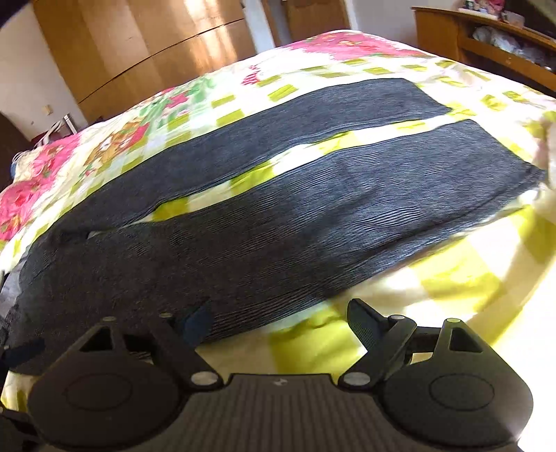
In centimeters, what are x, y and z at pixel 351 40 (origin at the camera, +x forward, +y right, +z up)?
(72.6, 27.4, 76.0)

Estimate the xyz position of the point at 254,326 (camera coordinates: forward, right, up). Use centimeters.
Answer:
(17.8, -1.7, -6.0)

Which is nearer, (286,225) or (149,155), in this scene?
(286,225)

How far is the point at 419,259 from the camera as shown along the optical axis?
0.168 meters

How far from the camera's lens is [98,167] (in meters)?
0.556

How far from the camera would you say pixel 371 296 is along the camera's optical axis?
0.162 metres

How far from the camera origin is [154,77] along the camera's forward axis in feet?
5.499

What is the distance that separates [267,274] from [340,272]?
0.194ft

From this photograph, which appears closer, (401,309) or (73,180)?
(401,309)

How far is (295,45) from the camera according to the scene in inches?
34.67

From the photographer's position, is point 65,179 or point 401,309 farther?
point 65,179

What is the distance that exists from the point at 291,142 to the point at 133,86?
2.211 metres

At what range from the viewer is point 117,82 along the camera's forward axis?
158.1 cm

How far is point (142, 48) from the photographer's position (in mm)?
1450

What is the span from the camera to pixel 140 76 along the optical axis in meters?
1.624

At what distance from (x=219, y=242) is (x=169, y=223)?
8.1cm

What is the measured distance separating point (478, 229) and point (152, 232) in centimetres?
33.3

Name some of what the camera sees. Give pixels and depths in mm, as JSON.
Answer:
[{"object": "dark grey pants", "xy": [278, 223], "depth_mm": 244}, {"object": "wooden wardrobe", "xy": [146, 49], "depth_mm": 1468}, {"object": "bedspread", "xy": [452, 285], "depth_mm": 148}]
